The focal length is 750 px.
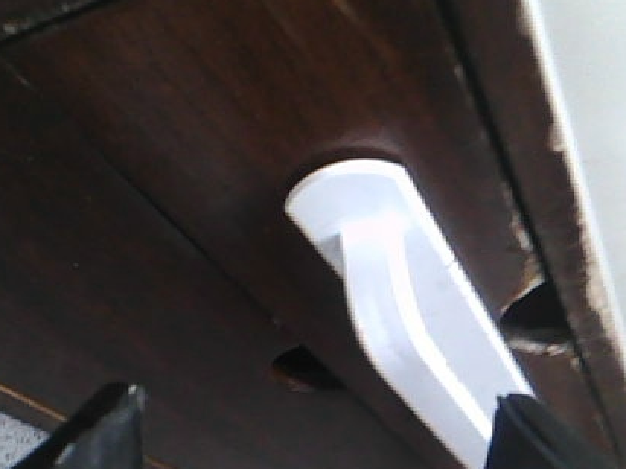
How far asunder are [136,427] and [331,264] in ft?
0.308

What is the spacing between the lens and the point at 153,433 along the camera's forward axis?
300 millimetres

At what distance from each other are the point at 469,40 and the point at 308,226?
0.060 m

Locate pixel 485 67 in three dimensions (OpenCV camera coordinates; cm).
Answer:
(3.4, -3.3, 14.9)

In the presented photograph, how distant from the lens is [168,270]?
0.203 m

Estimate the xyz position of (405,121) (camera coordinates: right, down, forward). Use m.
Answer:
(0.020, -0.024, 0.160)

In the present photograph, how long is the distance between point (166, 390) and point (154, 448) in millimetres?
62

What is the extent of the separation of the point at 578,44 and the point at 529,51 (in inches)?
0.62

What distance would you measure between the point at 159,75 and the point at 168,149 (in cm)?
2.1

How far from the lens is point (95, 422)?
98 mm

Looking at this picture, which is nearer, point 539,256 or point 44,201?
point 44,201

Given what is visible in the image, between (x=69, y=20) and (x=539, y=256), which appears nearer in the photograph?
(x=69, y=20)

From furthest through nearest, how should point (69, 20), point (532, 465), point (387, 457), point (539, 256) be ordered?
point (387, 457), point (539, 256), point (69, 20), point (532, 465)

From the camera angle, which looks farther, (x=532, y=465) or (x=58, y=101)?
(x=58, y=101)

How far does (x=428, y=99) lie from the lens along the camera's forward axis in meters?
0.155

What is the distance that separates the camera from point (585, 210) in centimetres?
19.4

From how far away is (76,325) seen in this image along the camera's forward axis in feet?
0.739

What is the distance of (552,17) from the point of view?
5.86 inches

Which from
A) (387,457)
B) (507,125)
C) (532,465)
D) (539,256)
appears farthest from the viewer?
(387,457)

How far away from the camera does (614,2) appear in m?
0.147

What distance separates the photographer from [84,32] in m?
0.139

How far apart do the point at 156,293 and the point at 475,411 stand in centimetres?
9.3

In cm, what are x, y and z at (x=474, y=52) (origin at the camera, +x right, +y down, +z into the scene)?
(3.1, -3.5, 14.6)
